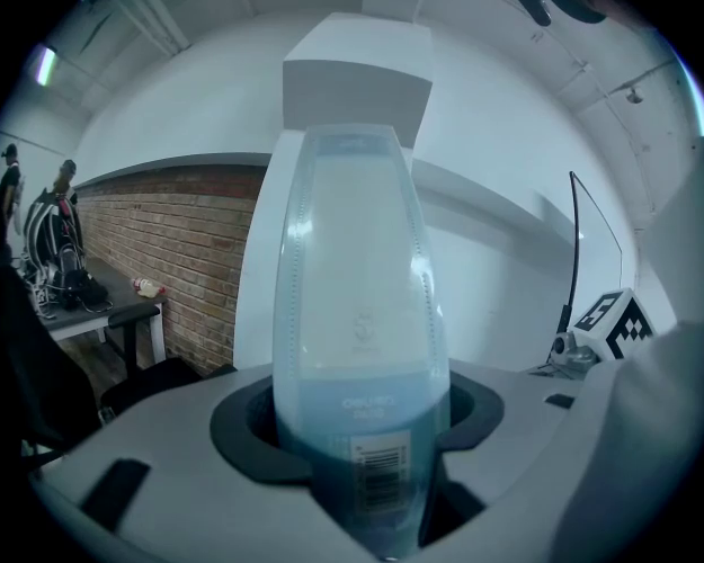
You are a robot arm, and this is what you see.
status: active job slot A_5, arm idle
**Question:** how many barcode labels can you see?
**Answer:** There is one barcode label.

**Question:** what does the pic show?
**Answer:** A wrist camera view of a translucent bluish bottle between dark gripper jaws, in a white room with a brick wall section and a cluttered table on the left.

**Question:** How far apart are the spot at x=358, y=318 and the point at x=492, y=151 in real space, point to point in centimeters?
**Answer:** I get 82.4 cm.

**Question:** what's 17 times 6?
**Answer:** 102

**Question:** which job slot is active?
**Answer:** A_5

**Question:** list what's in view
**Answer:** A translucent bottle with a barcode, dark gripper jaws, a brick wall section, a table with gear on it, a black chair, a black-framed panel and a white block with black markers.

